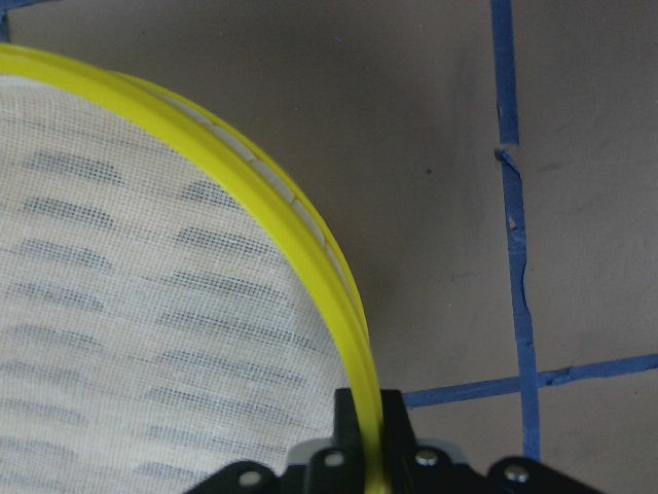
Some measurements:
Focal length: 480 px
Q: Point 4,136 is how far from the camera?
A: 5.7 inches
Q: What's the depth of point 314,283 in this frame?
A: 4.9 inches
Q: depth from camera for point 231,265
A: 6.2 inches
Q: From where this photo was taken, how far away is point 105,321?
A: 6.5 inches
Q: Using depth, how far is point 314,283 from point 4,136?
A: 4.2 inches
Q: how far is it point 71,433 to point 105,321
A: 1.8 inches
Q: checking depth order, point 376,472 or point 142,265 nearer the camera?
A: Point 376,472
